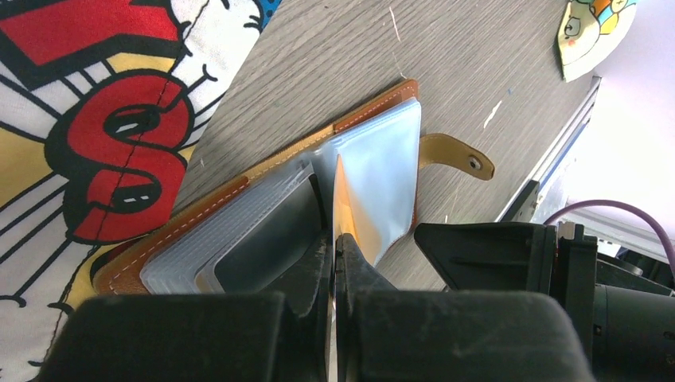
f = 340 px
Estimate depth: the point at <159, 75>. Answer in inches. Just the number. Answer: 3.6
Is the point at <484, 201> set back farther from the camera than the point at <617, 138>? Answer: no
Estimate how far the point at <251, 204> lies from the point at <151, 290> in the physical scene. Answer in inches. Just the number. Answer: 1.6
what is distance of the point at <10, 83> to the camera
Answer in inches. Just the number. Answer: 2.7
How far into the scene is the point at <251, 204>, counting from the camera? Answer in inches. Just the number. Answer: 4.7
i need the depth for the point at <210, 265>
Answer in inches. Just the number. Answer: 4.1
